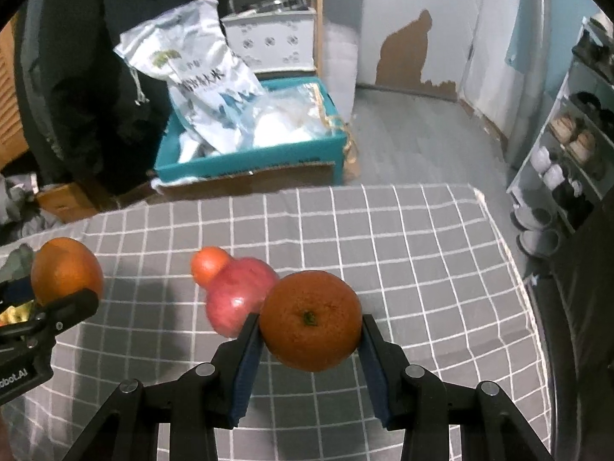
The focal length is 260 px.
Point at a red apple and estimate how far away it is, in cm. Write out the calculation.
Location: (238, 290)
Opposite edges: (210, 323), (265, 262)
Size in the image = √((265 - 210)² + (323 - 262)²) = 82 px
Actual size ≈ 7.0 cm
Distance = focal length · actual size / size in the image = 260 · 7.0 / 82 = 22.2 cm
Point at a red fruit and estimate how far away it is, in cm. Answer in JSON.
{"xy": [208, 261], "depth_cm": 24.1}
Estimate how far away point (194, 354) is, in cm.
23.7
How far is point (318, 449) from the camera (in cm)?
18.8
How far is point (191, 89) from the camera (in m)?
0.36
